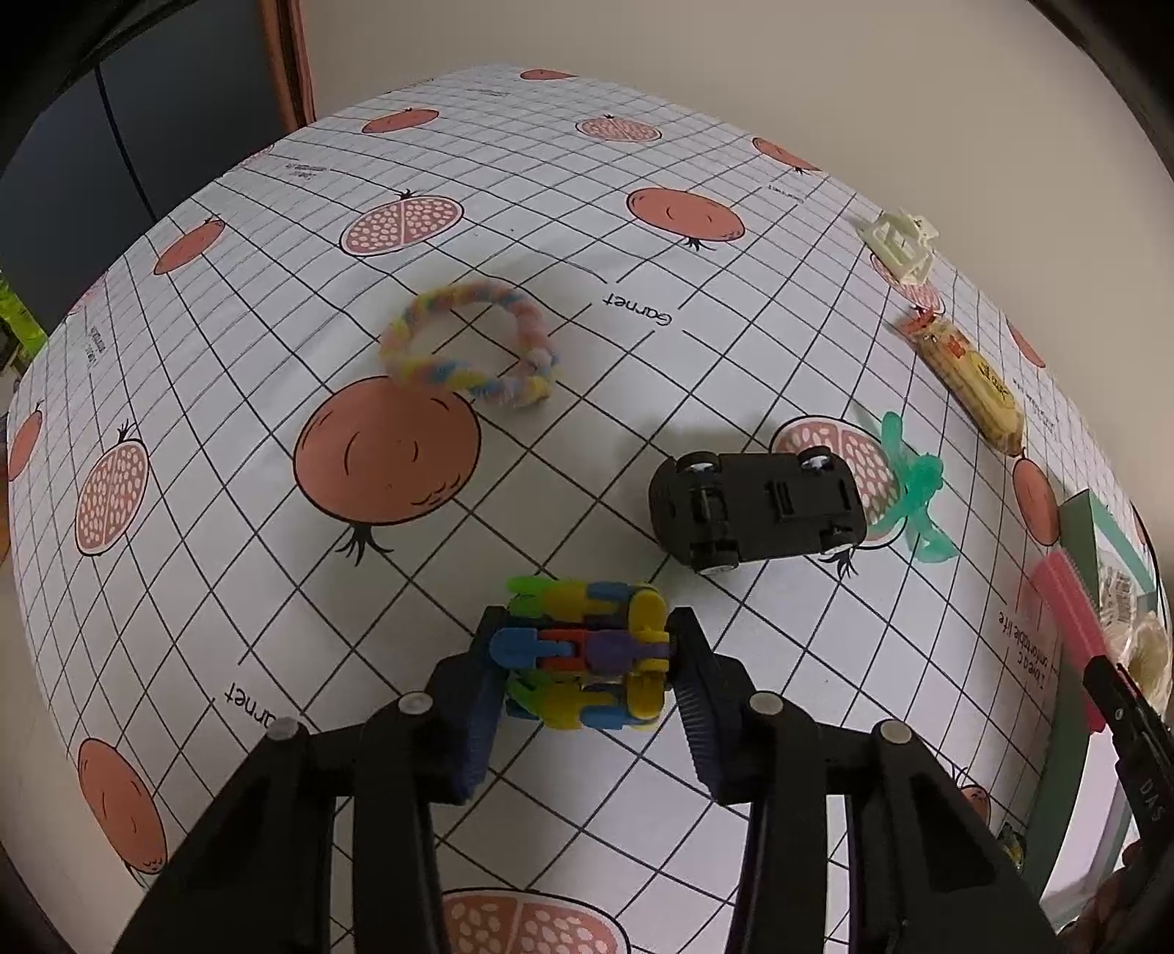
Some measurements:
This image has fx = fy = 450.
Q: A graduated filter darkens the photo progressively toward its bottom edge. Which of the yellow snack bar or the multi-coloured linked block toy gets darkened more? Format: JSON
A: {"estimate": "the multi-coloured linked block toy"}
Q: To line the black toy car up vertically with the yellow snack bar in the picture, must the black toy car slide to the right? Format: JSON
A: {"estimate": "yes"}
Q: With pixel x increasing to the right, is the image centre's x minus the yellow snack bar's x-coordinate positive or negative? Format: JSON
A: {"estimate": "negative"}
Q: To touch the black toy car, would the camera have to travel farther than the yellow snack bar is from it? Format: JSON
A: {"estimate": "no"}
